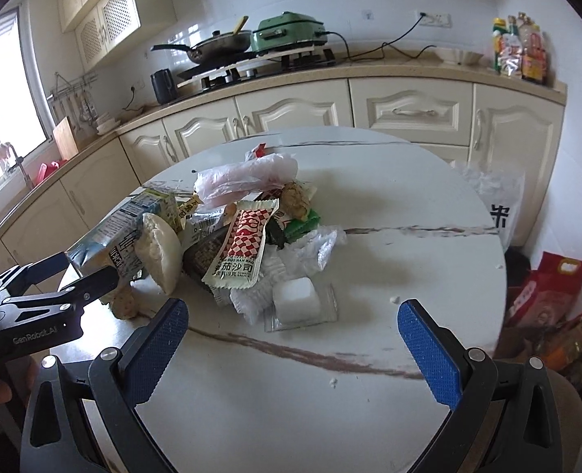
**Question:** how much further back is the surface at column 409, row 128 compared to the surface at column 190, row 284
(Unit: centimeters) Leave out the unit.
**Answer:** 46.9

**Question:** Please tell me the depth of the rice sack at pixel column 493, row 198 as seen from the camera. (Unit: centimeters) Leave out the unit.
**Answer:** 62.4

**Question:** Depth-wise, the surface at column 341, row 200 or the surface at column 316, row 33: which comes first?
**Answer:** surface at column 341, row 200

**Question:** Is it the case that the surface at column 113, row 112 is closer to the camera than the surface at column 362, row 288?
**Answer:** no

**Question:** How far does the surface at column 113, row 313 lie from the point of view of this shot, in centimeters? Leave out the unit.
**Answer:** 17.9

